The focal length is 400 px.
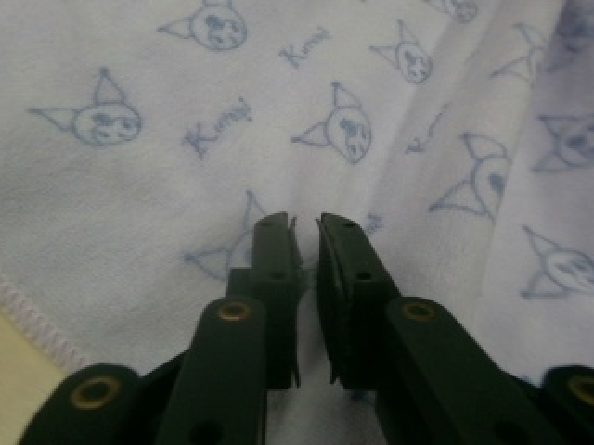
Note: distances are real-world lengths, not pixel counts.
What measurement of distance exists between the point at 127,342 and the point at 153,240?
26mm

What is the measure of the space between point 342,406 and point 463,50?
0.166m

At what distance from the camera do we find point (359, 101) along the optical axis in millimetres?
165

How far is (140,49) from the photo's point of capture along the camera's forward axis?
5.11 inches

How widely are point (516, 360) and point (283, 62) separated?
5.49 inches

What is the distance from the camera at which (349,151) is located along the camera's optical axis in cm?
14.9

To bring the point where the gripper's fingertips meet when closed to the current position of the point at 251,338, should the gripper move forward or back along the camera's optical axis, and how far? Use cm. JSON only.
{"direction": "back", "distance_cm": 5.1}

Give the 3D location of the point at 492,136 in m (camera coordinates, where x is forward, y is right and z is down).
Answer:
(0.144, 0.067, -0.030)

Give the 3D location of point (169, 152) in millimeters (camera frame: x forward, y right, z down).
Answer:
(117, -38, -21)

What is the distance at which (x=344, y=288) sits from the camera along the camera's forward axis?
8.0 cm

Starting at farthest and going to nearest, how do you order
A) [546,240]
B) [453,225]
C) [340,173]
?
[546,240] → [340,173] → [453,225]

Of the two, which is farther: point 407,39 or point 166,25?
point 407,39

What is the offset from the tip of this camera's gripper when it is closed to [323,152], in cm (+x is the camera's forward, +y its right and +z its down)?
(2.8, 0.9, -3.2)

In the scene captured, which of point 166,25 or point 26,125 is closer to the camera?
point 26,125

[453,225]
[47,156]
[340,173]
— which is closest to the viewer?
[47,156]

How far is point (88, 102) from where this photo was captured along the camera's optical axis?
0.112 meters

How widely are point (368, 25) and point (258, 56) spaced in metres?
0.060

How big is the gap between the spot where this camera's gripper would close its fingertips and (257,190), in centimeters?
2.4

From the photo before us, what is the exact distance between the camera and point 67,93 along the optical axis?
0.363 ft

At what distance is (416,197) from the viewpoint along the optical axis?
0.139 m

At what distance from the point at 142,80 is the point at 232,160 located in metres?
0.039

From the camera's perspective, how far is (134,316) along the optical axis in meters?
0.095

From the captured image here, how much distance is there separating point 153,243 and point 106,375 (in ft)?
0.162

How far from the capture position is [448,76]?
0.595 ft

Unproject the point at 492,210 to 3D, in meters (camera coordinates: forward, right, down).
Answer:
(0.128, 0.060, -0.004)

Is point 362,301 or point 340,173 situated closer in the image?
point 362,301

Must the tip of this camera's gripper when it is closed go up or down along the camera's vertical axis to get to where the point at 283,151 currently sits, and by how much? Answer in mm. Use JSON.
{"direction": "up", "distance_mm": 31}
